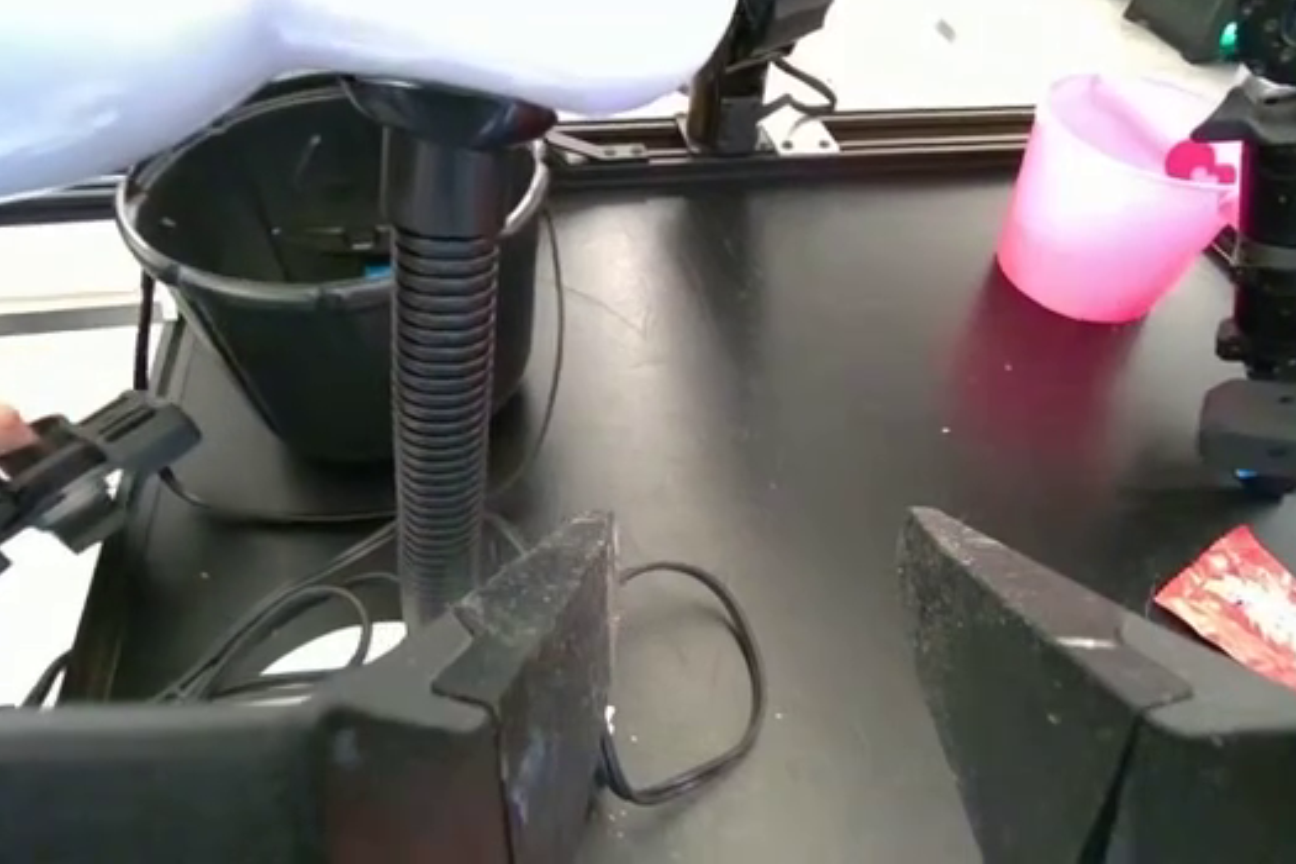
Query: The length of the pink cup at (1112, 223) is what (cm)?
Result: 16.9 centimeters.
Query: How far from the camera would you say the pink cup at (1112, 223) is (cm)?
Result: 47.4 centimeters.
